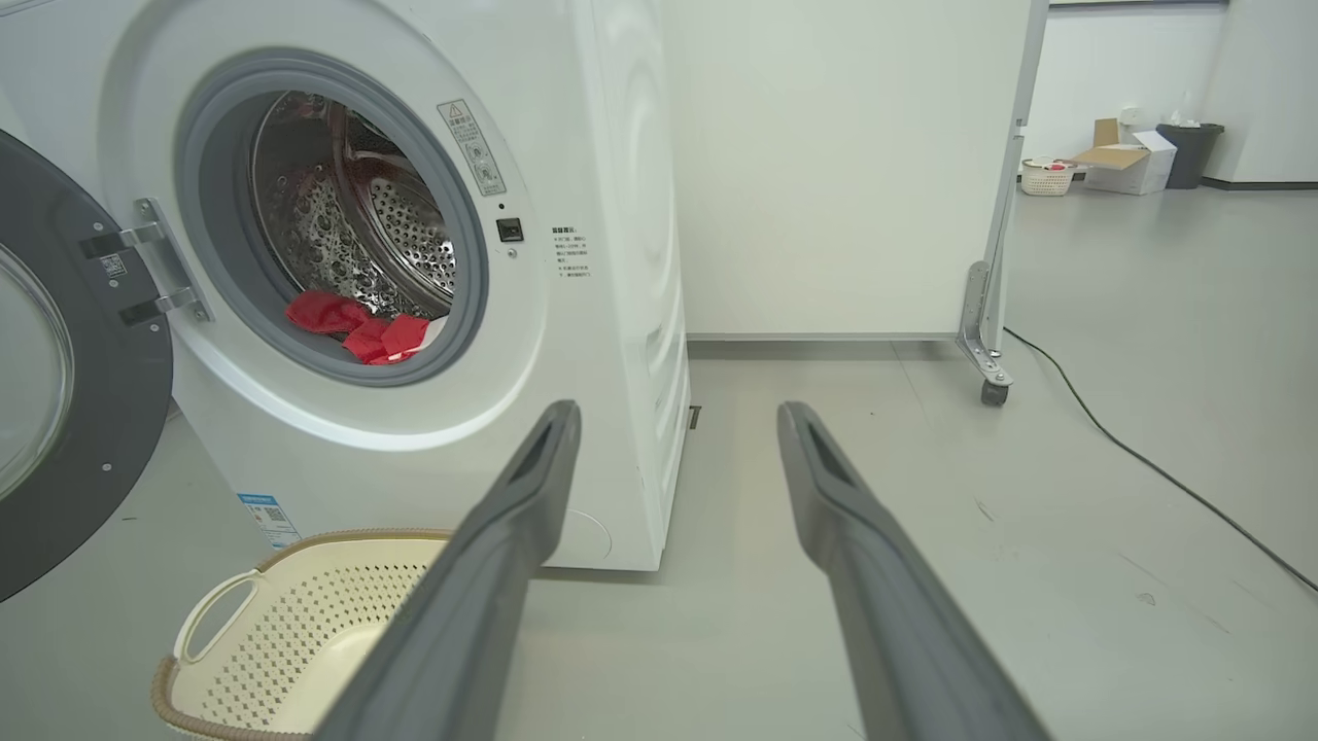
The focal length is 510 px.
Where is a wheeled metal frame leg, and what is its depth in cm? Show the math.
Location: (976, 284)
Edges: (968, 276), (992, 405)
Span in pixels = sqrt((992 - 968)^2 + (405 - 276)^2) = 131 px
Physical span ≈ 28.3 cm
Distance from the camera = focal length * physical span / span in pixels = 510 * 28.3 / 131 = 110.2 cm
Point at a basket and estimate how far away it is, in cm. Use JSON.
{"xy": [249, 691], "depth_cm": 54.5}
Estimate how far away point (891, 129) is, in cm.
94.2
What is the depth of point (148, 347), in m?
0.536
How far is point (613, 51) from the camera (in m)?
0.464
